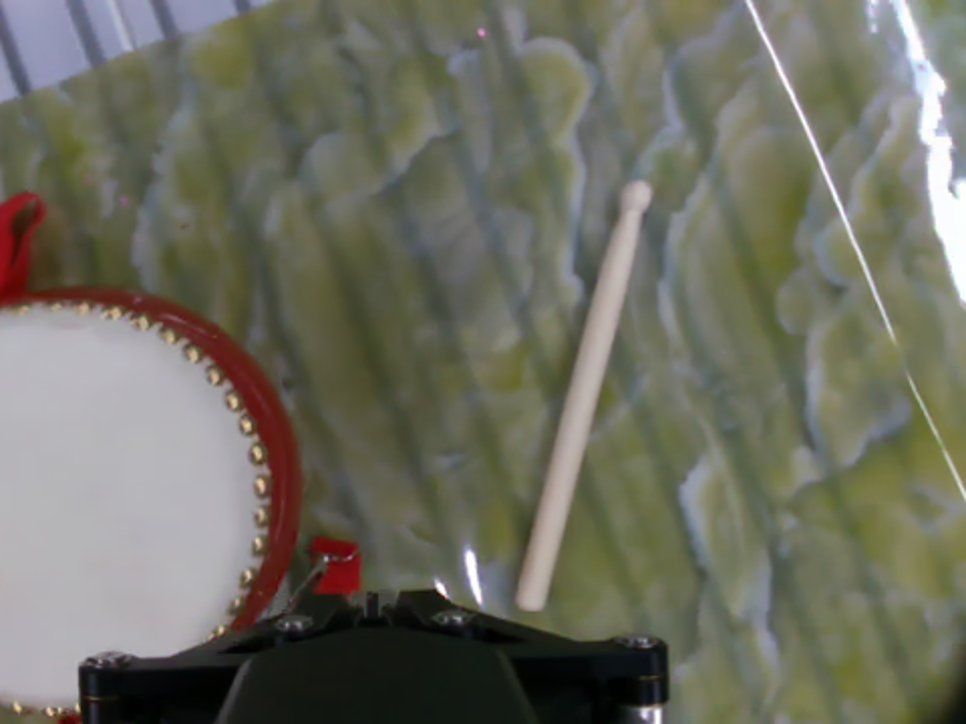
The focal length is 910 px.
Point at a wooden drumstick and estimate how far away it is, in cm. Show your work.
Location: (616, 270)
Edge pixels: (527, 610), (638, 182)
Span in the image = √((638 − 527)² + (610 − 182)²) = 442 px
Actual span ≈ 22.7 cm
Depth = focal length × actual span / span in the image = 910 × 22.7 / 442 = 46.7 cm
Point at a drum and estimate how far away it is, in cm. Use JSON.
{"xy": [79, 491], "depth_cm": 35.9}
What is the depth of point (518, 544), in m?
0.478
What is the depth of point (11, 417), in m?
0.359
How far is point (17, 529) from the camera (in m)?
0.359
